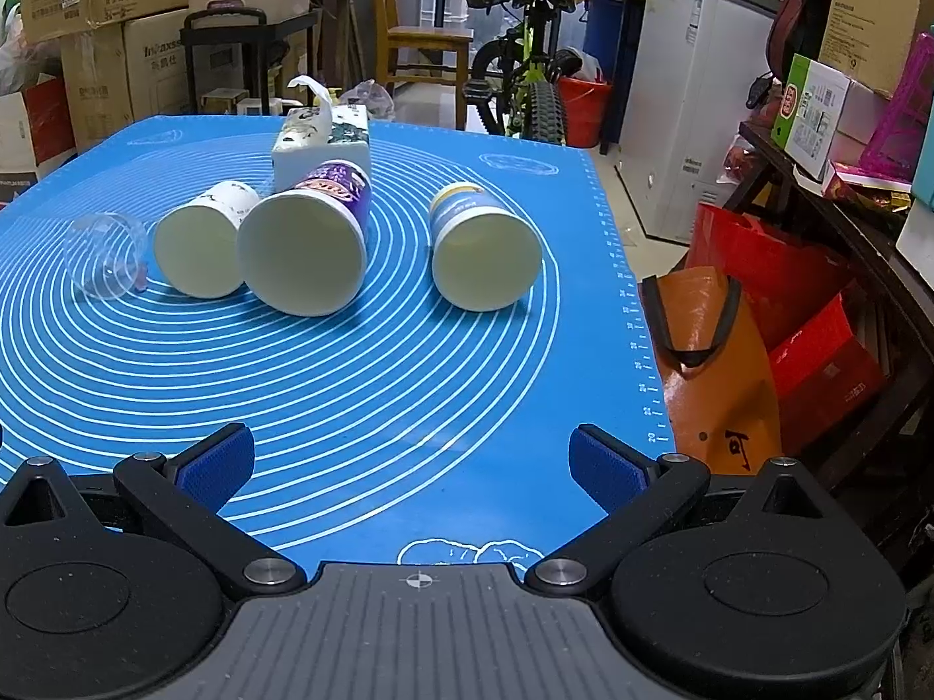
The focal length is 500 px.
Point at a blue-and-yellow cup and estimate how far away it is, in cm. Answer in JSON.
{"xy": [480, 251], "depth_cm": 29.3}
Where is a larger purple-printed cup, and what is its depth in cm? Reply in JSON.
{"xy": [309, 241], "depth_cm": 27.5}
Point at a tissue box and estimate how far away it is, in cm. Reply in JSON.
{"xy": [325, 148], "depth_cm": 41.1}
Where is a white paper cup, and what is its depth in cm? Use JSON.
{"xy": [206, 241], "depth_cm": 29.0}
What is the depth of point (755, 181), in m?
0.901
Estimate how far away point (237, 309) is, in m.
0.306
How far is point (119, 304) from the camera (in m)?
0.303
